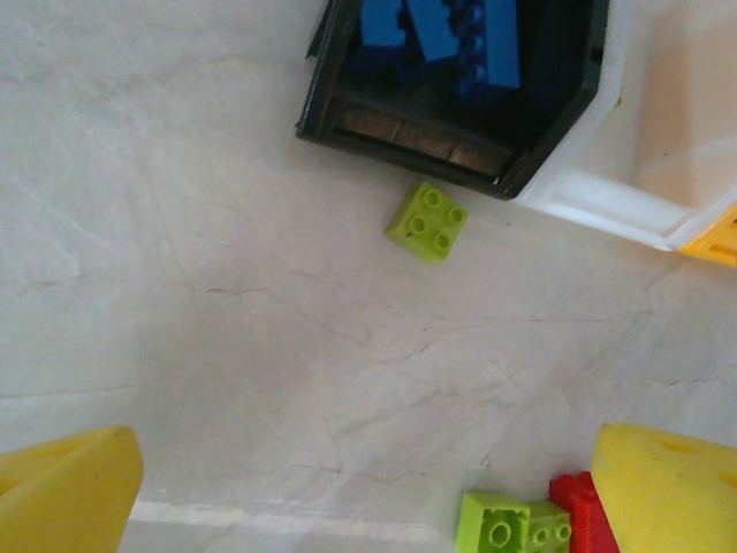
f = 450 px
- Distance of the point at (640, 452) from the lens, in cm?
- about 7.8 centimetres
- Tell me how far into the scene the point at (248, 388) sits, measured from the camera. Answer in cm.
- about 22.4 centimetres
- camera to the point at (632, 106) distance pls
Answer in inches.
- about 12.1 inches
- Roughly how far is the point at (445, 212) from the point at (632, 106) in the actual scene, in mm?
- about 177 millimetres
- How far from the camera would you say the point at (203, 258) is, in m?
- about 0.219 metres
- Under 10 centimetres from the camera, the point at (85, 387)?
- no
